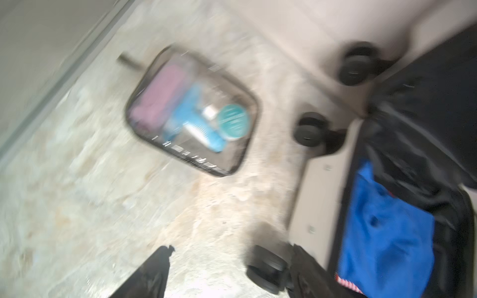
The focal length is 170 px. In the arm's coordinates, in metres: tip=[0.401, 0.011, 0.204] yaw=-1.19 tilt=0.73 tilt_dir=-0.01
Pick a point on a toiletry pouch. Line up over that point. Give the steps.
Toiletry pouch: at (190, 110)
Where the gripper would land: (191, 214)
Offset right in the picture ≈ -0.010 m
Offset up in the picture ≈ 0.157 m
Picture right, in the arm's axes = (cos(yaw), sin(yaw)) = (cos(-1.19), sin(-1.19)) = (0.372, -0.928)
Picture up, in the arm's axes = (-sin(yaw), cos(yaw)) = (0.928, 0.372)
Move = offset right · picture right + offset up · picture up = -0.010 · (0.372, -0.928) + 0.157 · (0.928, 0.372) = (0.142, 0.068) m
Goal = tip + move = (0.401, 0.011) + (0.142, 0.068) = (0.543, 0.079) m
Length of the move = √(0.142² + 0.068²) = 0.157 m
Lined up already (within 0.02 m)? 0.157 ≥ 0.02, so no
